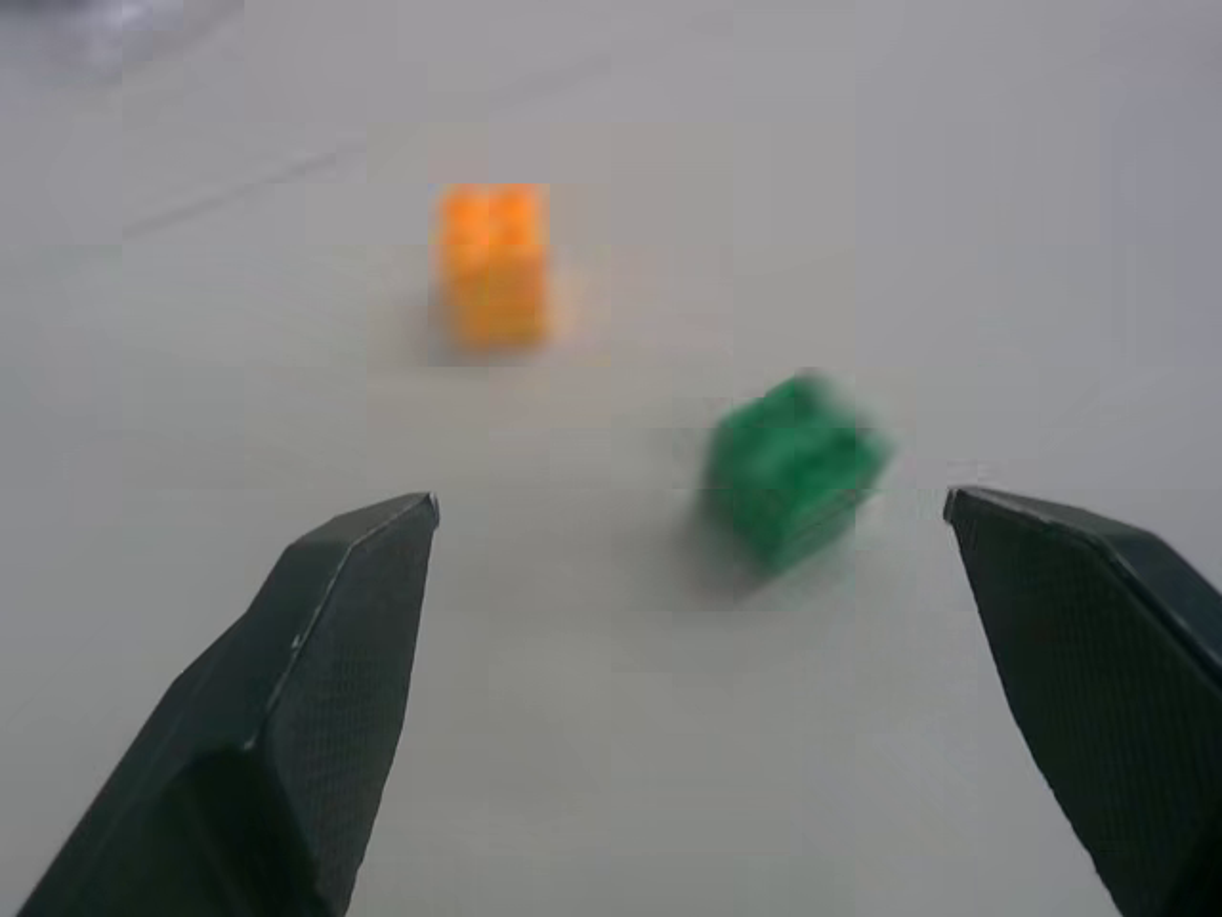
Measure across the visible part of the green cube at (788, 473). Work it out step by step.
Actual span ≈ 4.0 cm
Opposite edges: (728, 413), (844, 529)
Apparent span = √((844 − 728)² + (529 − 413)²) = 164 px
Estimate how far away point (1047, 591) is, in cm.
7.8
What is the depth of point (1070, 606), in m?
0.074
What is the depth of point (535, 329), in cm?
23.0
